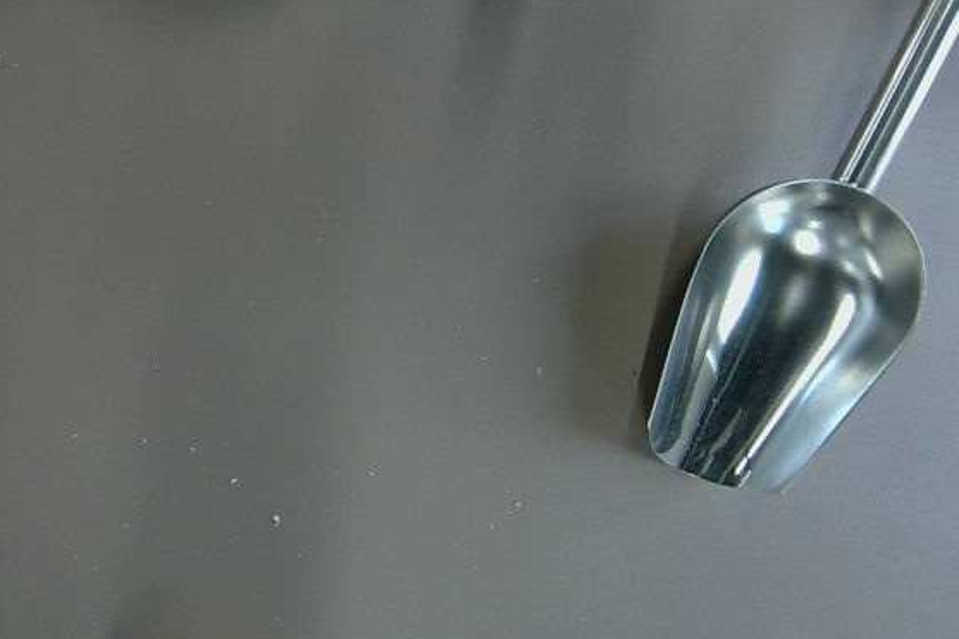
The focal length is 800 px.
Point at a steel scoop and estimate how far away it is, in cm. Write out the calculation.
Pixel: (804, 295)
Endpoints: (766, 188), (918, 312)
Size in the image = sqrt((918 - 766)^2 + (312 - 188)^2) = 196 px
True size ≈ 8.4 cm
Distance = focal length * true size / size in the image = 800 * 8.4 / 196 = 34.3 cm
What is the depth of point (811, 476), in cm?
37.7
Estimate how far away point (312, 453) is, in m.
0.374
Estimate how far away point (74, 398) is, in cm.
37.3
